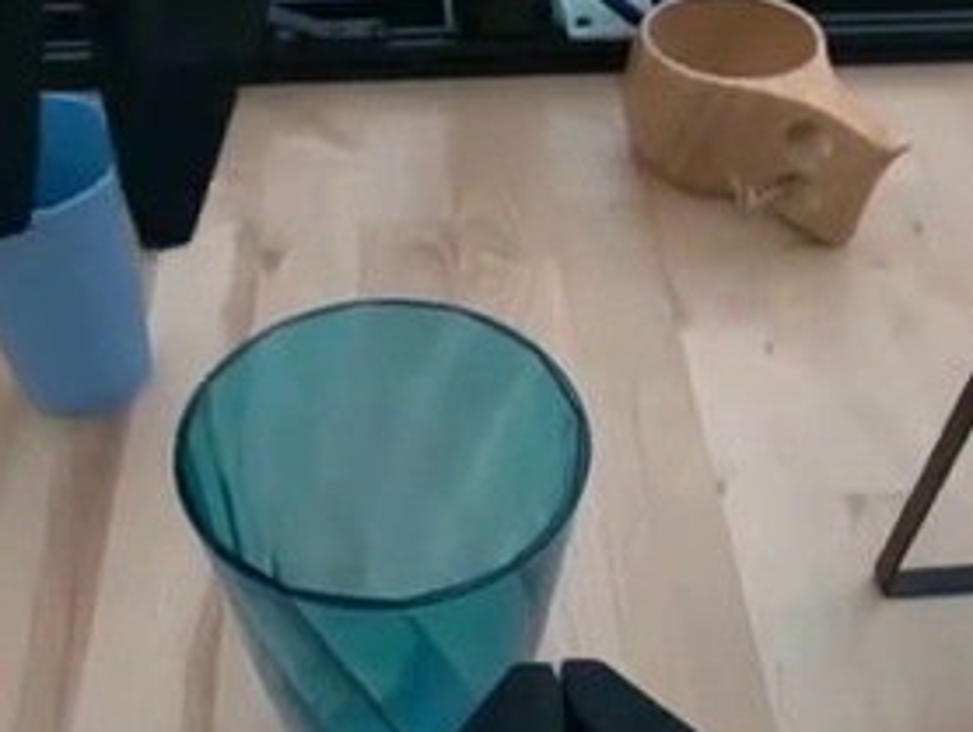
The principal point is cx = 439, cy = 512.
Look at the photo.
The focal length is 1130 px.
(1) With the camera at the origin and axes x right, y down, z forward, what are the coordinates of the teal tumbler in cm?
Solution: (-1.6, -1.8, 29.2)
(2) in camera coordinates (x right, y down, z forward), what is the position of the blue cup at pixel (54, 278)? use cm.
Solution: (-13.9, -8.3, 40.2)
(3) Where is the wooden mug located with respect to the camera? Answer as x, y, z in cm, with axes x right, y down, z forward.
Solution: (13.7, -17.6, 51.2)
